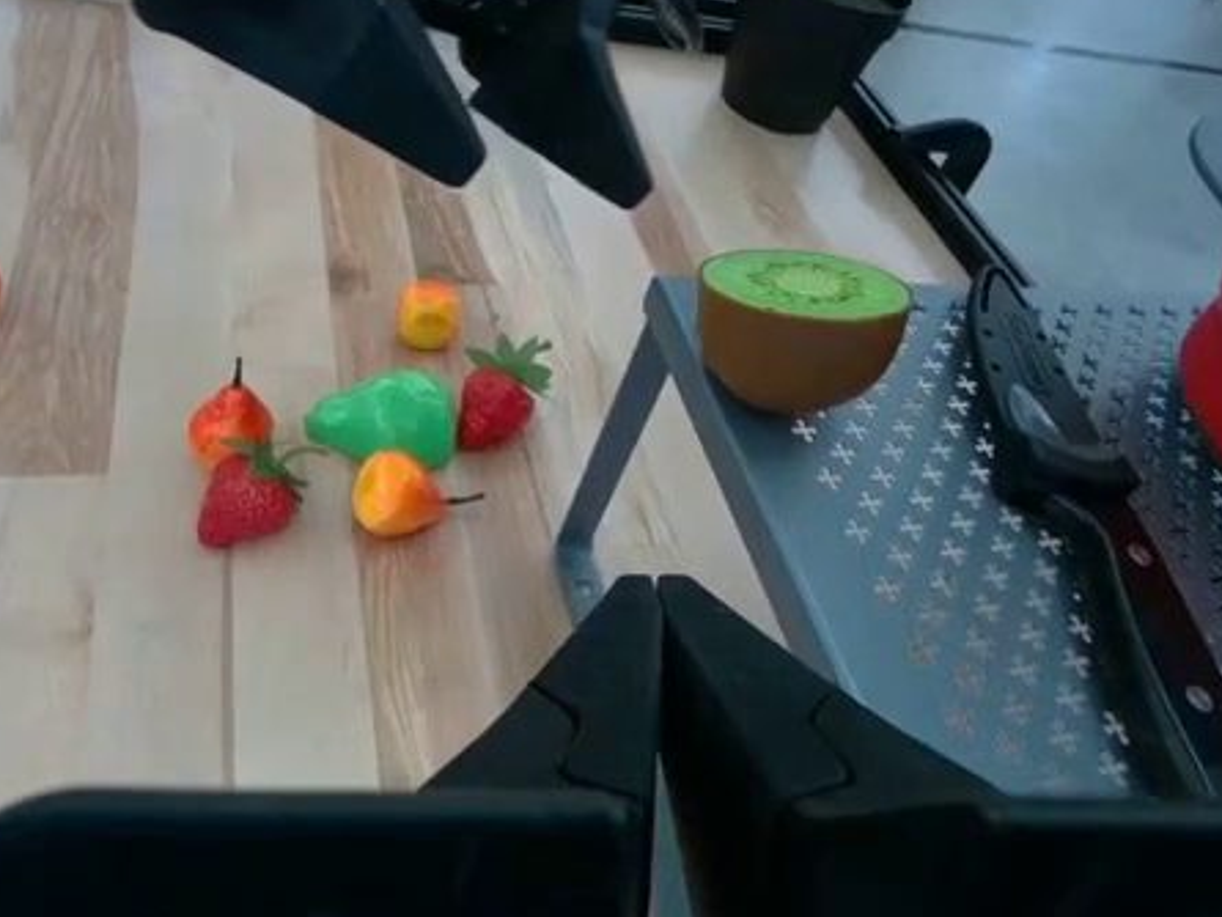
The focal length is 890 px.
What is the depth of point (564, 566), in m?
0.351
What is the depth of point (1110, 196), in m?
2.799
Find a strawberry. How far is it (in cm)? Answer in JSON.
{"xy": [501, 388], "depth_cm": 37.2}
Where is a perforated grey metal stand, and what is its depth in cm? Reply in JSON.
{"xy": [915, 580], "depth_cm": 20.8}
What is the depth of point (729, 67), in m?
0.641
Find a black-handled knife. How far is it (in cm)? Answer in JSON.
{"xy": [1061, 473], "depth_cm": 22.4}
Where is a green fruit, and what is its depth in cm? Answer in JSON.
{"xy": [391, 413], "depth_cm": 35.9}
